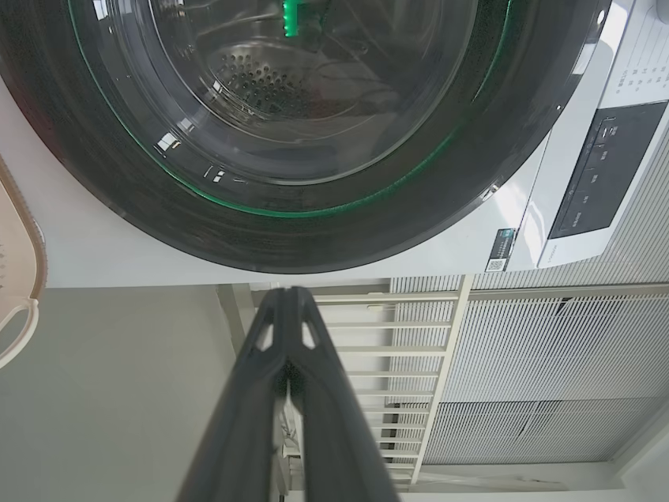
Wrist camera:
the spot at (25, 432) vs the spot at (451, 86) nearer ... spot at (451, 86)
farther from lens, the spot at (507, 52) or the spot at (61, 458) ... spot at (61, 458)
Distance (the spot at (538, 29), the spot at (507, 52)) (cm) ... 2.8
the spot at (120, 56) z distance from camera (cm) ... 35.4
